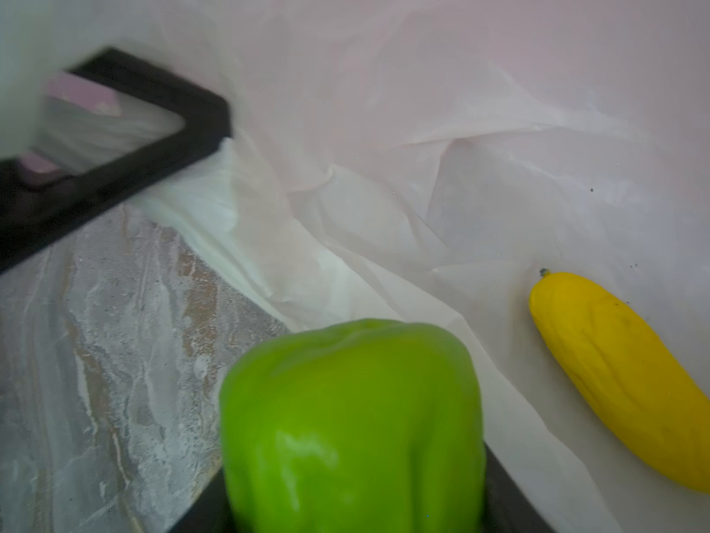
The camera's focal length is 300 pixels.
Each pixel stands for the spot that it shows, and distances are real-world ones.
From point (40,504) to point (216,325) it is fifteen centimetres.
The distance from the camera to point (40,504) is twenty-one centimetres.
Looking at point (552,407) and point (549,244), the one further back is point (549,244).
Along the camera's viewing axis, point (216,325) is twenty-five centimetres out.
From where the picture was taken, point (140,415) is about twenty-two centimetres away.
